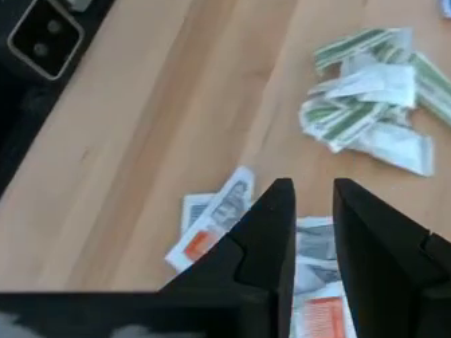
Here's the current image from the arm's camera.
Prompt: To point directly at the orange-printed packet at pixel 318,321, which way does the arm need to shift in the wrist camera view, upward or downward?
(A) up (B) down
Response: B

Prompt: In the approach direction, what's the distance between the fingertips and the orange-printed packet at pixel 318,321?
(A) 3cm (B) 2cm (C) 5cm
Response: C

